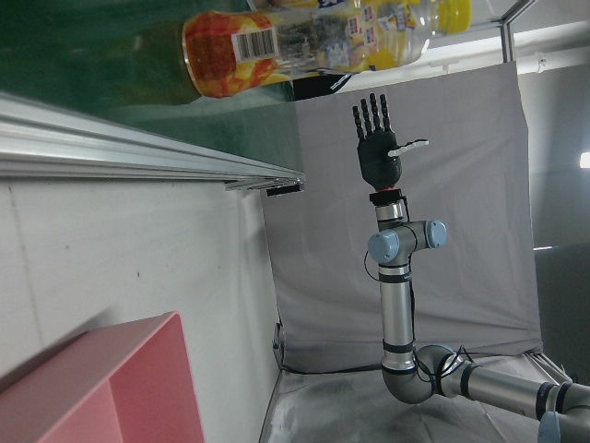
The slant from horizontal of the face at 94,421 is 1°.
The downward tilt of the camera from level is 7°.
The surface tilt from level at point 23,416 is 85°.
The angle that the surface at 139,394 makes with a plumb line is 1°.
